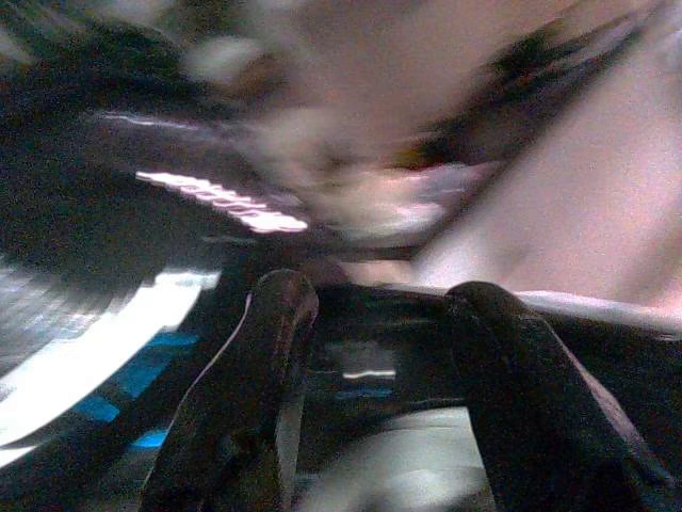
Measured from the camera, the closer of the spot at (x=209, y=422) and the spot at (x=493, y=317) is the spot at (x=209, y=422).
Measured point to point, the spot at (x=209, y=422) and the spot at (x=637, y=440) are 59 mm apart.
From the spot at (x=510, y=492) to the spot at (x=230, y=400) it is 49 mm.
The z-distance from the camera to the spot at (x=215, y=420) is 61 mm.
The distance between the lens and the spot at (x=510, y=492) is 73 mm.
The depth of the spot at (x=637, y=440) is 59 mm.
